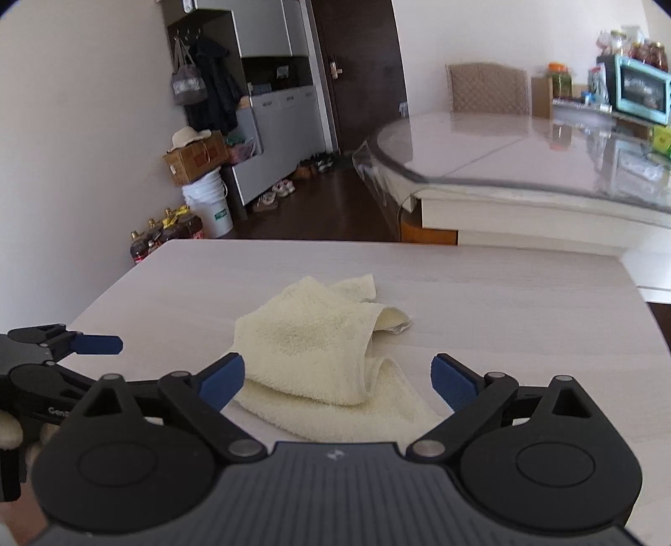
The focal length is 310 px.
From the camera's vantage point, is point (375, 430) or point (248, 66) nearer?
point (375, 430)

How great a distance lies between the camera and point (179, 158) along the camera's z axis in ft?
5.569

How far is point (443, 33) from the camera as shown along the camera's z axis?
1183 mm

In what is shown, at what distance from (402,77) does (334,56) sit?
30.51 inches

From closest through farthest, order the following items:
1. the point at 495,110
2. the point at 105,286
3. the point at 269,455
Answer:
the point at 269,455
the point at 495,110
the point at 105,286

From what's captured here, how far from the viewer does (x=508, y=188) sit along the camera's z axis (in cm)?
33.0

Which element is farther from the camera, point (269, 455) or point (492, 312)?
point (492, 312)

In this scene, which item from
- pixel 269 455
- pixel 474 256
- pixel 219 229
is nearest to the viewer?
pixel 269 455

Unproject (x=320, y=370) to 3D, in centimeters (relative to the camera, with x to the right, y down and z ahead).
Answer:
(-1.3, 6.8, 23.8)

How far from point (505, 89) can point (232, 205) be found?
6.520ft

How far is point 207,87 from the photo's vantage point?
1.874m

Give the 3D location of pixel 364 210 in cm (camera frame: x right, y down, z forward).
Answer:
(16.4, -45.2, 187.4)

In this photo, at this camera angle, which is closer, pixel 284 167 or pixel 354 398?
pixel 354 398

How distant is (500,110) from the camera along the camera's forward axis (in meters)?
1.233

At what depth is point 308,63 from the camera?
2814 mm

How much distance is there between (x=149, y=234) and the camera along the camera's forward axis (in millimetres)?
1648

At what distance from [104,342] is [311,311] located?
220 mm

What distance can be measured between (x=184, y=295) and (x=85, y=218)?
1.691m

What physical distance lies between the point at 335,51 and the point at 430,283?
3.416 metres

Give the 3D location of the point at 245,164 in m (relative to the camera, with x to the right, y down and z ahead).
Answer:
(-0.720, -0.937, 2.250)

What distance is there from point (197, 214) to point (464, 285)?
6.791 ft

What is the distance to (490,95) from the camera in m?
1.211

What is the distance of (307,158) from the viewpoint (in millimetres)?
2928
